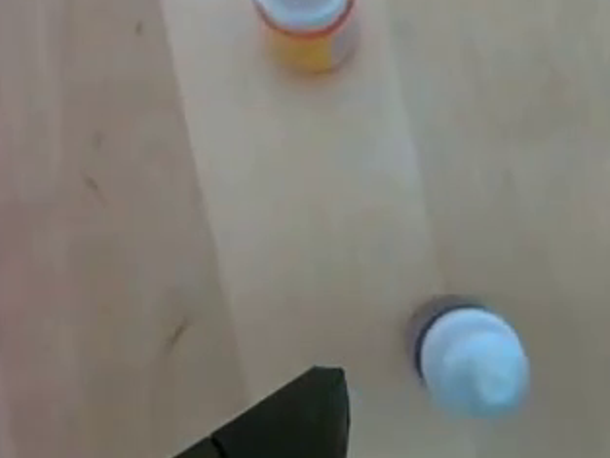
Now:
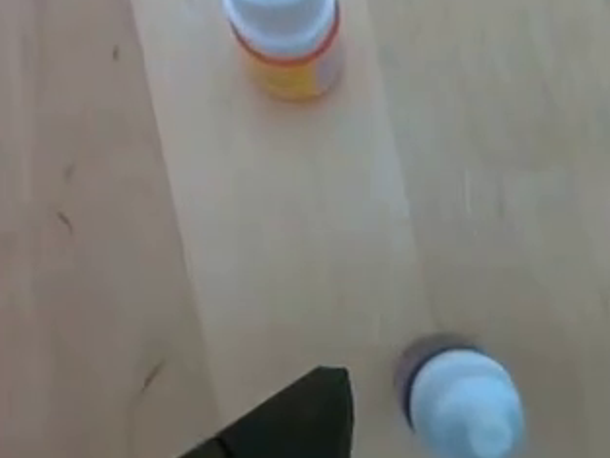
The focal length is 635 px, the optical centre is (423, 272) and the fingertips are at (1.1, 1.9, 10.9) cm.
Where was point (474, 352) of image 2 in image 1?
[480, 311]
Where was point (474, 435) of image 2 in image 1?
[480, 387]
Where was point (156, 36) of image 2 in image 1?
[179, 10]
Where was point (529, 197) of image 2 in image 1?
[533, 167]
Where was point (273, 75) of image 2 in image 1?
[292, 48]
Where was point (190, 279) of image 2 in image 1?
[212, 243]
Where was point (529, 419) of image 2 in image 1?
[533, 370]
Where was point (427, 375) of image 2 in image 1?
[436, 332]
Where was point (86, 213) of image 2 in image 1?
[114, 179]
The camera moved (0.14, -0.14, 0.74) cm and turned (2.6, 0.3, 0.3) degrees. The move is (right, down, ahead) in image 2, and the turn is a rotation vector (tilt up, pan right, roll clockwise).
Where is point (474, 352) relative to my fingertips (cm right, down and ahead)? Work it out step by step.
Same point in image 1: (480, 311)
Lens distortion: small
Without the rotation = (480, 311) rotated by (-2.6, -0.3, -0.3) degrees = (477, 340)
Parallax in y = 340 - 352 = -12 px
Pixels from centre = 340 - 272 = 68 px
Depth = (focal length * move down - pixels from centre * move ahead) / parallax = (635 * (-0.14) - 68 * 0.74) / (-12) = (-88.9 - 50.32) / (-12) = -139.22 / (-12) = 11.6 cm
Right of the camera = (x - centre x) * depth / focal length = (474 - 423) * 11.6 / 635 = 0.9 cm
Down from the camera = (y - centre y) * depth / focal length = (352 - 272) * 11.6 / 635 = 1.5 cm
Offset = (right, down, depth) - fingertips = (0.9, 1.5, 11.6) - (1.1, 1.9, 10.9) = (-0.2, -0.4, 0.7) cm
Between the fingers? maybe
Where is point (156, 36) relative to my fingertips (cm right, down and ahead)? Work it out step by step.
Same point in image 1: (179, 10)
Lens distortion: small
Without the rotation = (179, 10) rotated by (-2.6, -0.3, -0.3) degrees = (178, 44)
Parallax in x = 178 - 156 = 22 px
Pixels from centre = 178 - 423 = -245 px
Depth = (focal length * move right - pixels from centre * move ahead) / parallax = (635 * 0.14 - (-245) * 0.74) / 22 = (88.9 - (-181.3)) / 22 = 270.2 / 22 = 12.3 cm
Right of the camera = (x - centre x) * depth / focal length = (156 - 423) * 12.3 / 635 = -5.2 cm
Down from the camera = (y - centre y) * depth / focal length = (36 - 272) * 12.3 / 635 = -4.6 cm
Offset = (right, down, depth) - fingertips = (-5.2, -4.6, 12.3) - (1.1, 1.9, 10.9) = (-6.3, -6.5, 1.4) cm
Between the fingers? no
